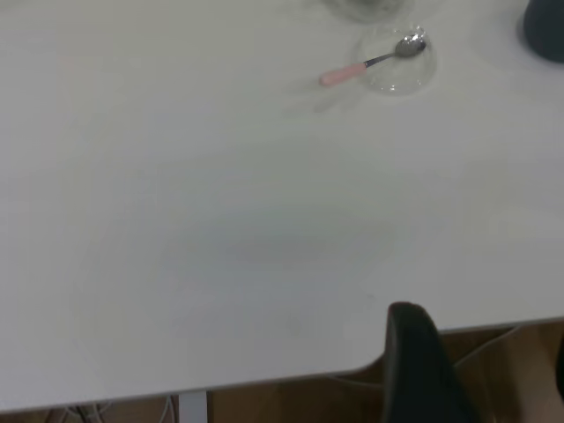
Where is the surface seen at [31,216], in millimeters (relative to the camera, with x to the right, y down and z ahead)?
(-243, -1, 516)

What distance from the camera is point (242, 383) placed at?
45.0 cm

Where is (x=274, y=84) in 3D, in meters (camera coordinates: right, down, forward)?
(-0.014, -0.142, 0.574)

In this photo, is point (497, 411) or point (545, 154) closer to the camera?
point (545, 154)

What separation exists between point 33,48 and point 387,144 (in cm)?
40.0

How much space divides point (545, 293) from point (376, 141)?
208 mm

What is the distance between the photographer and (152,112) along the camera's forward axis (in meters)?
0.56

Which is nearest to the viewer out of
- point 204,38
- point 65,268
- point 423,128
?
point 65,268

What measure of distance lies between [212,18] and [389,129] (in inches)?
9.48

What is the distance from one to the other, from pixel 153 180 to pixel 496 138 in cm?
34.1

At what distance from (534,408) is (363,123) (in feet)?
1.49

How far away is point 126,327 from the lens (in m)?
0.47

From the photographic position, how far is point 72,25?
61.4 centimetres

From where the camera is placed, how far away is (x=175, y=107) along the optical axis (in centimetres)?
56.5

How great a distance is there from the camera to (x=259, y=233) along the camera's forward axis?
504 millimetres

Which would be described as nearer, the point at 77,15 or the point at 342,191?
the point at 342,191

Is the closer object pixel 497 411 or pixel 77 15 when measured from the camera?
pixel 77 15

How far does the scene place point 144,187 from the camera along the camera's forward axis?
1.728ft

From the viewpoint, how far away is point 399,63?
58.0cm

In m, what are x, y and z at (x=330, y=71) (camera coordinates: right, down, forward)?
(0.045, -0.157, 0.579)

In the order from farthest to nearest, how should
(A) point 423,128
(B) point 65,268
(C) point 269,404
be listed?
1. (C) point 269,404
2. (A) point 423,128
3. (B) point 65,268

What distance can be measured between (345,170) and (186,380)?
0.24 m

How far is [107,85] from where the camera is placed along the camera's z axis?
578 millimetres
